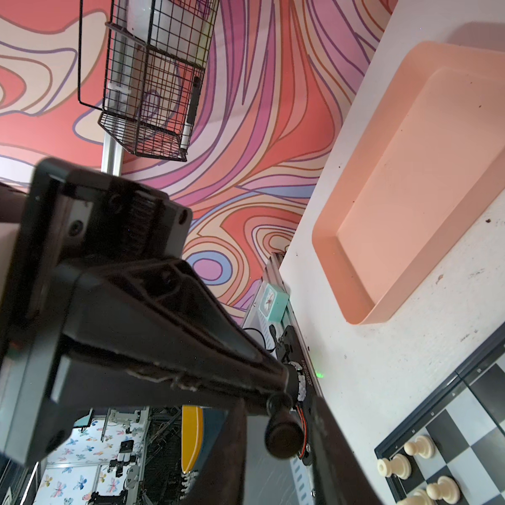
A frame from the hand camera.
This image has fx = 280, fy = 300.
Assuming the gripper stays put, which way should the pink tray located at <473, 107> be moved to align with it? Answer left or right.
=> left
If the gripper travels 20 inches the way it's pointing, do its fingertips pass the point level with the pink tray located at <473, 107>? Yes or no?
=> Yes
